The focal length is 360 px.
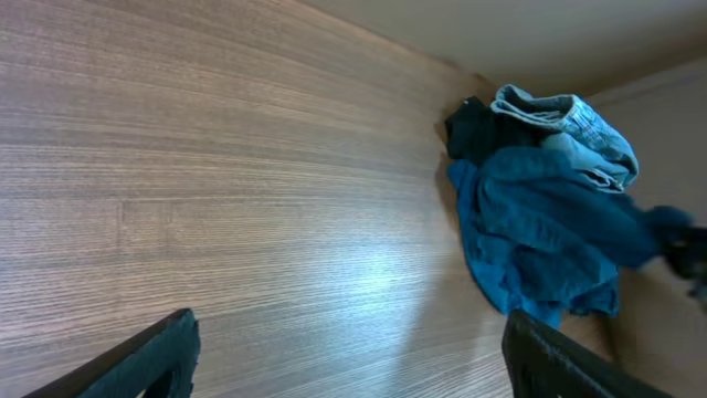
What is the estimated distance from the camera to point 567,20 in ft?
1.86

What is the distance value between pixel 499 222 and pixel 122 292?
47.1 centimetres

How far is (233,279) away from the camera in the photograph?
0.33 metres

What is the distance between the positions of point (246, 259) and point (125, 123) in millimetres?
161

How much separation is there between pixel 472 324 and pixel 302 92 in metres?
0.40

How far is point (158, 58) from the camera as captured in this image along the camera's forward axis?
0.34 metres

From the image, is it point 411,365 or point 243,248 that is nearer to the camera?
point 243,248

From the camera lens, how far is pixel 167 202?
0.32 meters

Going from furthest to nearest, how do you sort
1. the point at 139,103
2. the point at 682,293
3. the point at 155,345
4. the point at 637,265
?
the point at 682,293
the point at 637,265
the point at 139,103
the point at 155,345

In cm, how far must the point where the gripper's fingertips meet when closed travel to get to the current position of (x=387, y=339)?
35.4

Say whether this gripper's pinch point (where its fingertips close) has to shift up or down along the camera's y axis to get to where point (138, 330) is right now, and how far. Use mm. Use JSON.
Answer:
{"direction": "down", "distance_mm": 68}

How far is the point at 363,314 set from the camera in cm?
41.1

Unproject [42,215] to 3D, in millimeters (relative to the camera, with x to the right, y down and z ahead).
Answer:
(-230, 11, 261)

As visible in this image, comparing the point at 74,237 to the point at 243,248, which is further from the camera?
the point at 243,248

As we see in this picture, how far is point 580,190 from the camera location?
53.2cm

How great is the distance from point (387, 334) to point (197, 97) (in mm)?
333

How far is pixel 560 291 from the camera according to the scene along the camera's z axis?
1.794 feet

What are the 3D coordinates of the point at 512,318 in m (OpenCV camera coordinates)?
(0.041, 0.030, 0.092)

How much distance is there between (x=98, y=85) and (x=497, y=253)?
0.54 m

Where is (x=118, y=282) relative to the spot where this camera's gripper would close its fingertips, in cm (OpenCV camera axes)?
(-18.4, 3.1, 18.4)

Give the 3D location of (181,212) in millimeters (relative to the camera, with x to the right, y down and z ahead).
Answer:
(-154, 11, 321)

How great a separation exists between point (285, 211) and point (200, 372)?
0.547 feet

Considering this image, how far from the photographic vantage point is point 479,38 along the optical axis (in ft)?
1.96

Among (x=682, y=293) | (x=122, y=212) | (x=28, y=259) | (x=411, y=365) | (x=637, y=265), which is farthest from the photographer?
(x=682, y=293)

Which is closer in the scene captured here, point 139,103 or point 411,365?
point 139,103

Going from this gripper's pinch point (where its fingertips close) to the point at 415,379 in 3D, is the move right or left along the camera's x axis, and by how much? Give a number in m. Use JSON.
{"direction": "right", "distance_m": 0.076}

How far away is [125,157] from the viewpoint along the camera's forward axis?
30.4cm
